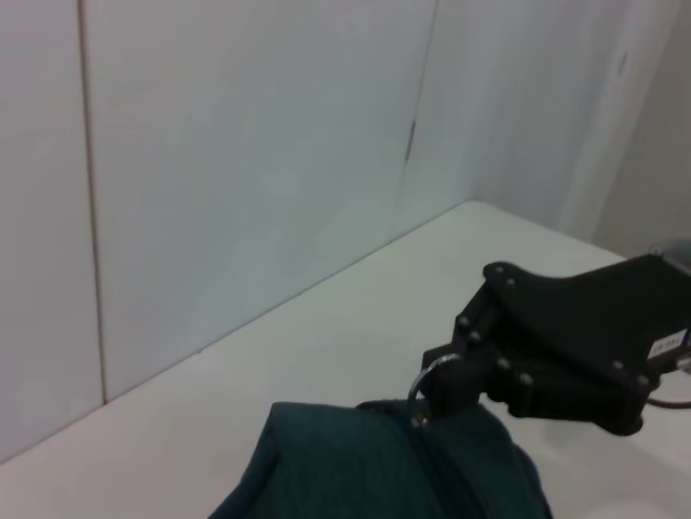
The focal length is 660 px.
Input: what is distance of the spot at <152, 218> to the camera
Report lengths in millimeters.
Output: approximately 440 mm
Input: Say the depth of the spot at <108, 186>. Report lengths in millimeters.
Output: approximately 400 mm
Input: Is the spot at <134, 23> at a shallower depth than the spot at <595, 90>? Yes or no?
Output: yes
Input: Estimate the distance that separates the spot at <166, 89> and the spot at <132, 187>. Report lengths in millimeters.
Output: approximately 65 mm
Input: How far is the spot at <166, 89> from where the picture was taken, in millimeters?
Output: approximately 404 mm
Input: The spot at <114, 328>: less than 300 mm from camera? Yes or no?
Output: no
